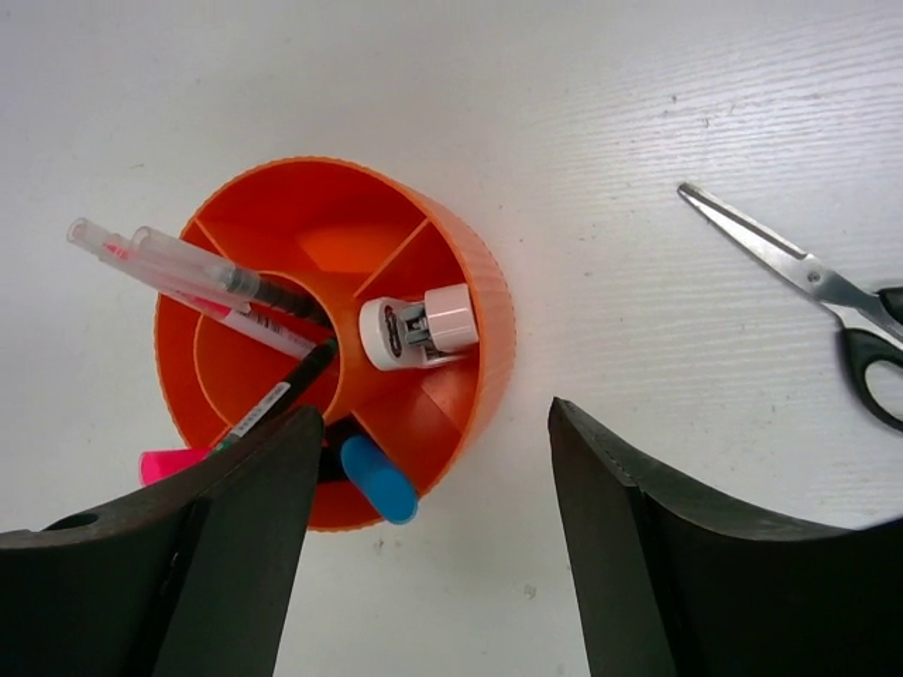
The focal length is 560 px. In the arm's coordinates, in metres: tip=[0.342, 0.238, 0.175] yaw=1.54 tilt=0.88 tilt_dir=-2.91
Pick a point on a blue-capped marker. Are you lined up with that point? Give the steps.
Blue-capped marker: at (377, 478)
Going straight down, the gripper lands at: (486, 390)
Gap right in the picture ≈ -0.035 m
Gap up in the picture ≈ -0.030 m
Picture right, in the arm's axes = (cos(yaw), sin(yaw)) = (cos(1.54), sin(1.54)) = (0.031, 1.000)
Picture up, in the arm's axes = (-sin(yaw), cos(yaw)) = (-1.000, 0.031)
Move = gap right × picture right + gap up × picture up = -0.035 × (0.031, 1.000) + (-0.030) × (-1.000, 0.031) = (0.029, -0.036) m
New position = tip + move = (0.342, 0.238) + (0.029, -0.036) = (0.371, 0.202) m
Distance to move = √(0.029² + (-0.036)²) = 0.046 m
Lined up (within 0.02 m)? 0.046 ≥ 0.02, so no
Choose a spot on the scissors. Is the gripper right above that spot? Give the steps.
Scissors: at (869, 316)
Going straight down, the gripper lands at: (486, 390)
Gap right in the picture ≈ 0.150 m
Gap up in the picture ≈ 0.025 m
Picture right, in the arm's axes = (cos(yaw), sin(yaw)) = (cos(1.54), sin(1.54)) = (0.031, 1.000)
Picture up, in the arm's axes = (-sin(yaw), cos(yaw)) = (-1.000, 0.031)
Move = gap right × picture right + gap up × picture up = 0.150 × (0.031, 1.000) + 0.025 × (-1.000, 0.031) = (-0.020, 0.151) m
New position = tip + move = (0.342, 0.238) + (-0.020, 0.151) = (0.322, 0.389) m
Distance to move = √((-0.020)² + 0.151²) = 0.152 m
Lined up (within 0.02 m)? 0.152 ≥ 0.02, so no
